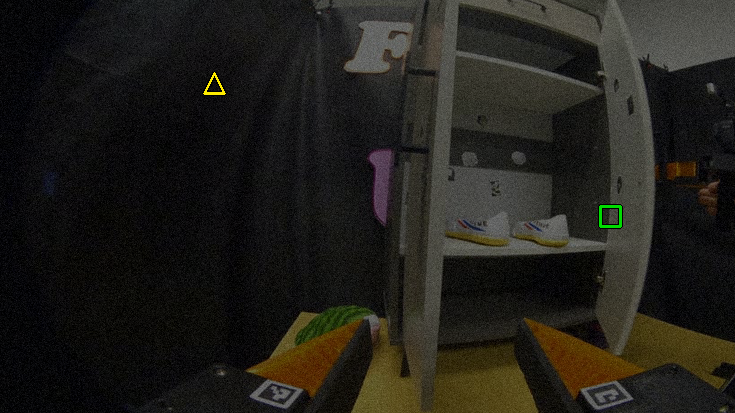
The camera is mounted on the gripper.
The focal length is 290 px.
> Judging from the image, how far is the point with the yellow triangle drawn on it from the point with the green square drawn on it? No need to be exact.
About 0.94 meters
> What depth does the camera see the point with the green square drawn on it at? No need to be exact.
About 0.46 meters
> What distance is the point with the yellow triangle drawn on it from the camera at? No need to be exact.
About 0.51 meters
